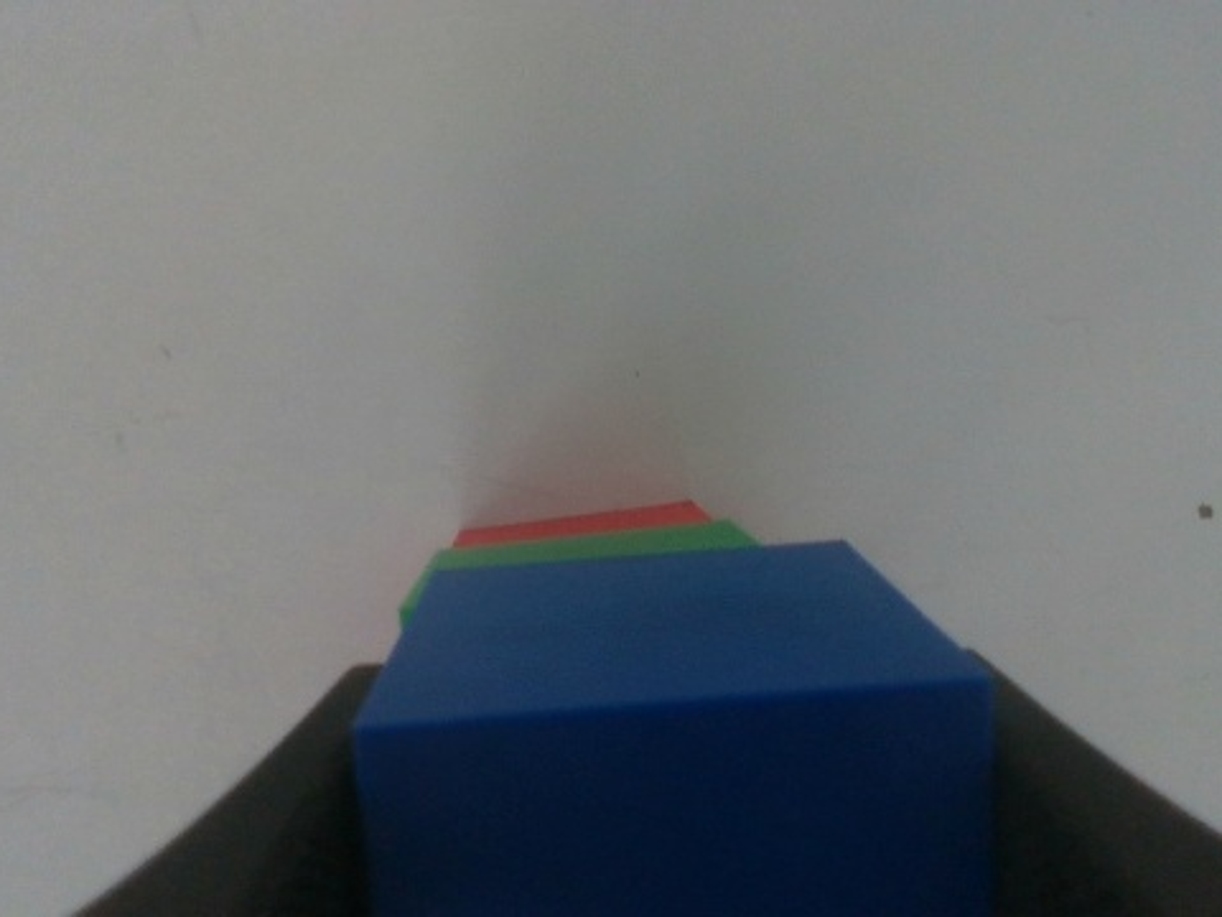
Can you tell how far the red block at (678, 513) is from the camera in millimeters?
250 mm
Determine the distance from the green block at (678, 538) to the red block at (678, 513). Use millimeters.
18 mm
